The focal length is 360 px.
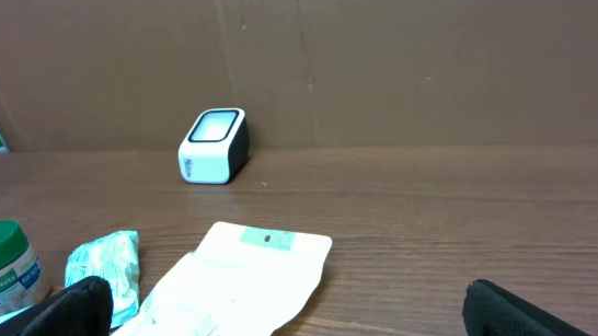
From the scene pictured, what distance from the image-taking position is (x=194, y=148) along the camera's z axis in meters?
0.560

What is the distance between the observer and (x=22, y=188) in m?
0.655

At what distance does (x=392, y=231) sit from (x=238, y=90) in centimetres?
39.4

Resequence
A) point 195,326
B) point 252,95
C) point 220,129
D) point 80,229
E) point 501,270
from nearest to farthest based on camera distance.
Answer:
point 195,326, point 501,270, point 80,229, point 220,129, point 252,95

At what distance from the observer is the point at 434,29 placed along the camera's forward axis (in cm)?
52.5

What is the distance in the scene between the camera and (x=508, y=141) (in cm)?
57.2

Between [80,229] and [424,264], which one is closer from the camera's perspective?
[424,264]

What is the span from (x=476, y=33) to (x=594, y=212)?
282 mm

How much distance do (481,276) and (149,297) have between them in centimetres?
31.0

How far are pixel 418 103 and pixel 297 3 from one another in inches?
9.93

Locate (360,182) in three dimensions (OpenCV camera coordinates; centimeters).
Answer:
(9.1, 2.1, 52.1)

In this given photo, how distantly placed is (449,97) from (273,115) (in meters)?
0.302

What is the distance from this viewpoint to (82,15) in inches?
26.41

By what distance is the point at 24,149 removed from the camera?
90.5cm

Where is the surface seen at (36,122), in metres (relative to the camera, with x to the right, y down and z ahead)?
(-0.631, -0.111, 0.841)

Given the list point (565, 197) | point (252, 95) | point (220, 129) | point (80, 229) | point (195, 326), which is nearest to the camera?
point (195, 326)

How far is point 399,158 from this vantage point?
0.578 metres

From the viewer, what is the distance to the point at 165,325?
0.936 feet

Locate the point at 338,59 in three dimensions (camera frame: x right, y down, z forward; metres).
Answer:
(0.066, -0.178, 0.582)

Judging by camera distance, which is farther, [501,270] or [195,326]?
[501,270]

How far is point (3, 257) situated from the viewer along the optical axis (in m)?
0.329

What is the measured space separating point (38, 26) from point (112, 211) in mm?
470

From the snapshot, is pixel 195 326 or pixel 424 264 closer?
pixel 195 326
